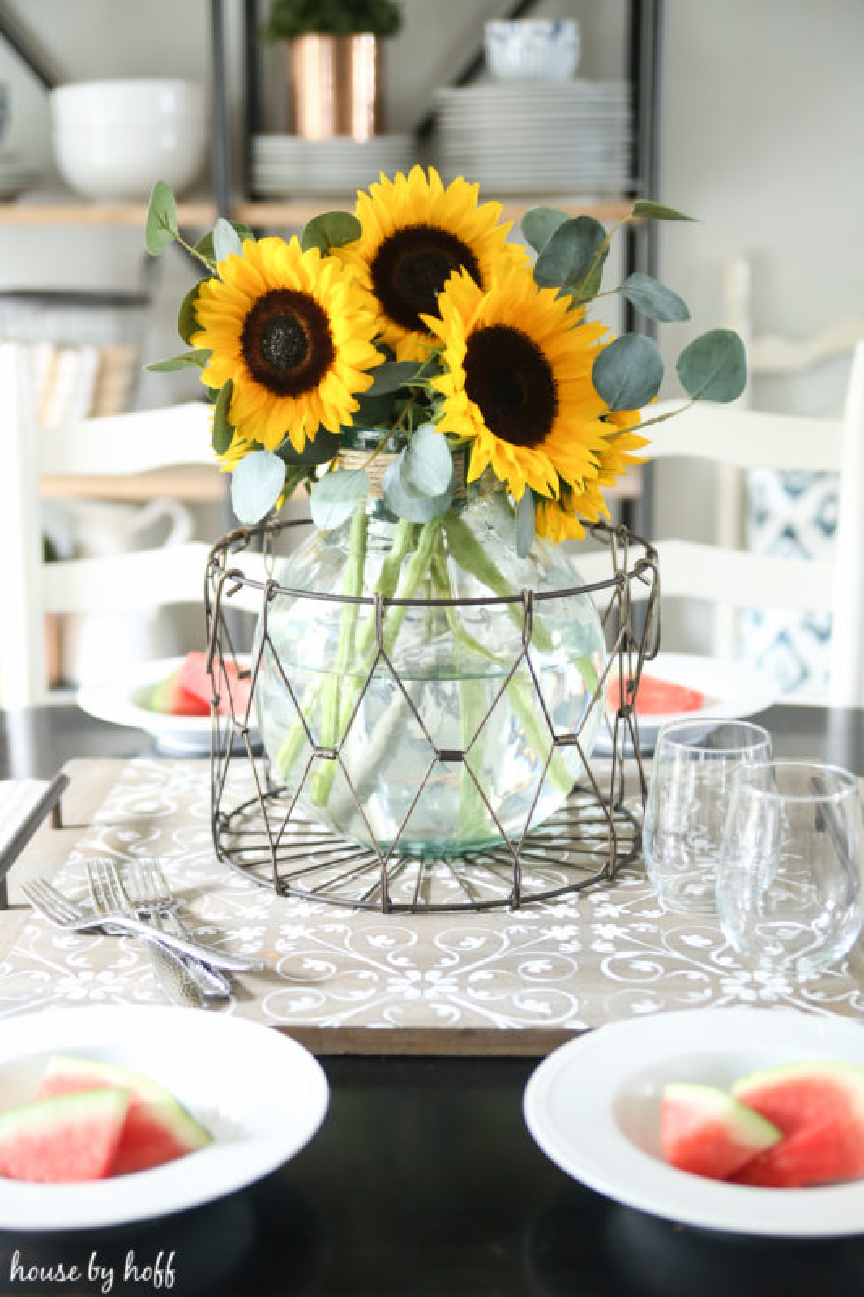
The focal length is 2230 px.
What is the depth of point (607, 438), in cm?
141.4
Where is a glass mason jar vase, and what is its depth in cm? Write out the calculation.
Pixel: (428, 680)
Edge pixels: (393, 848), (467, 501)
Span in the image = √((467 - 393)² + (848 - 501)²) = 355 px
True span ≈ 22.7 cm
Depth = focal length × true span / span in the image = 2230 × 22.7 / 355 = 142.6 cm
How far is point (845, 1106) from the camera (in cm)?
113.6
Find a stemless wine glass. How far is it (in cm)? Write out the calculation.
Pixel: (694, 804)
Edge pixels: (670, 908), (715, 720)
Span in the image = √((715 - 670)² + (908 - 720)²) = 193 px
True span ≈ 12.2 cm
Depth = focal length × true span / span in the image = 2230 × 12.2 / 193 = 141.0 cm
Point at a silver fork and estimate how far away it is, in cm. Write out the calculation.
Pixel: (125, 924)
Edge pixels: (21, 889), (265, 967)
Span in the image = √((265 - 21)² + (967 - 889)²) = 256 px
True span ≈ 16.1 cm
Depth = focal length × true span / span in the image = 2230 × 16.1 / 256 = 140.2 cm
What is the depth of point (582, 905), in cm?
142.8
